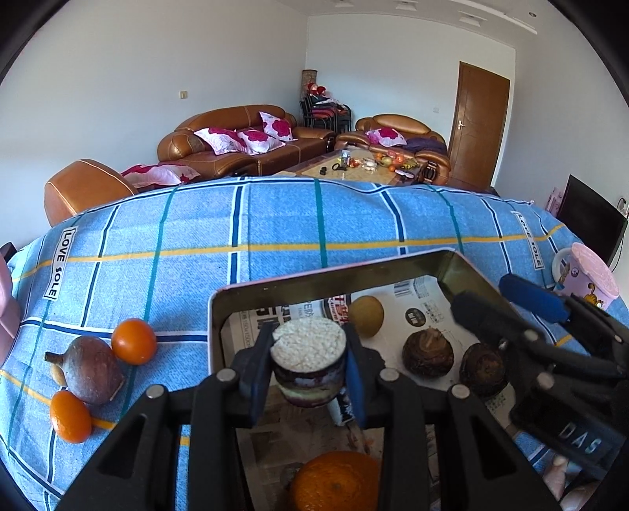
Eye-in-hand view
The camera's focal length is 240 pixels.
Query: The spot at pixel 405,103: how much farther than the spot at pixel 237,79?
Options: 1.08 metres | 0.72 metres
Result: 0.72 metres
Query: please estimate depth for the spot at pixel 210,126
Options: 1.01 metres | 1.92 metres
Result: 1.92 metres
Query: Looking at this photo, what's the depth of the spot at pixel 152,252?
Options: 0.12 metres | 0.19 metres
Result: 0.19 metres
